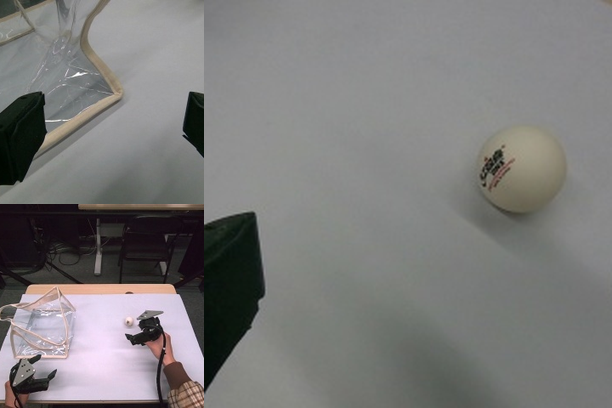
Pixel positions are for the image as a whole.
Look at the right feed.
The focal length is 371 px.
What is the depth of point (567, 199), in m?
0.183
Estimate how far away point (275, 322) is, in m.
0.151
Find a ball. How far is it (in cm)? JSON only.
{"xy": [521, 170], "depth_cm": 15.2}
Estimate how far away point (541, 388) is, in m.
0.142
